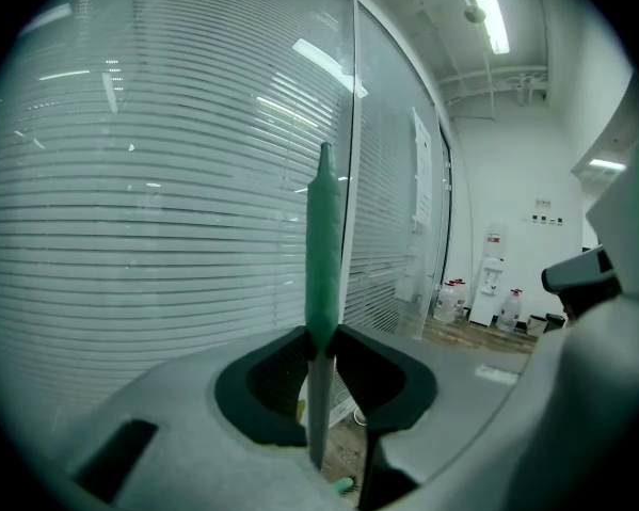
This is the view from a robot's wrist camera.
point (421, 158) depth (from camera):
74.8 centimetres
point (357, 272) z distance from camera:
53.3 centimetres
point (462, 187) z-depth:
178.7 centimetres
